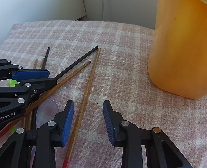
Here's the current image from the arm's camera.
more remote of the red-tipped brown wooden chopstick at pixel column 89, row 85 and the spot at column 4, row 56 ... spot at column 4, row 56
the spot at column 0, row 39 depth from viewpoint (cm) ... 23.7
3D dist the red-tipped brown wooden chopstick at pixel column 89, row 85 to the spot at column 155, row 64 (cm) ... 9.4
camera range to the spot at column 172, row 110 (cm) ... 12.8
